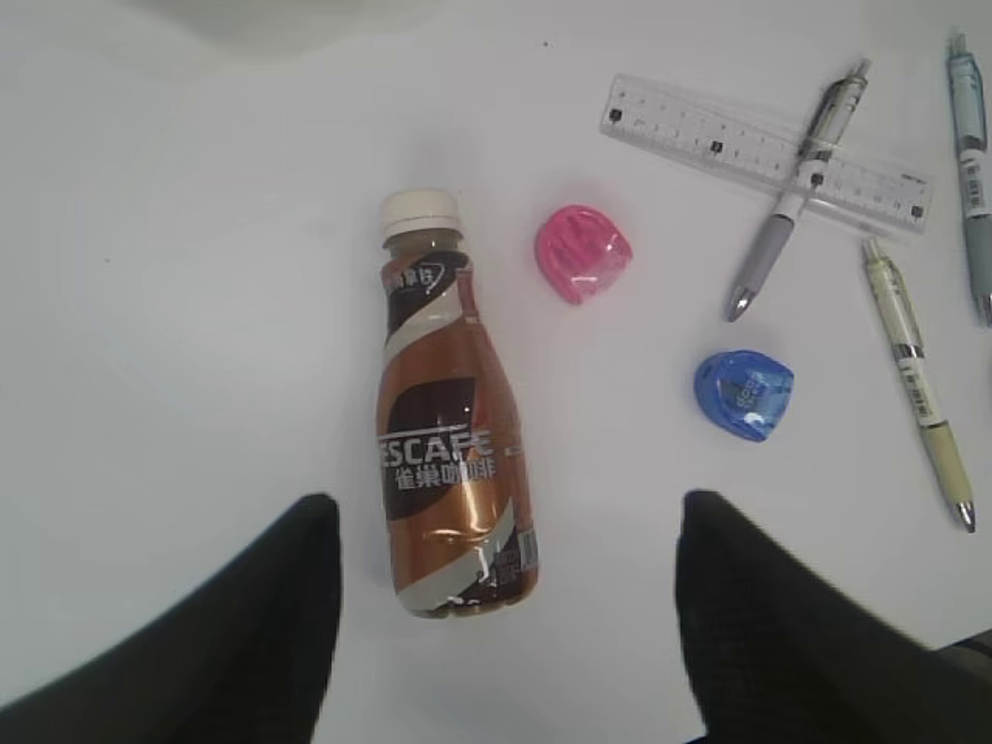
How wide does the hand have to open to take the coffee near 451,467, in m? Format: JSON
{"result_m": 0.053}

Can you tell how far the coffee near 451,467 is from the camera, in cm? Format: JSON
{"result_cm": 27.9}

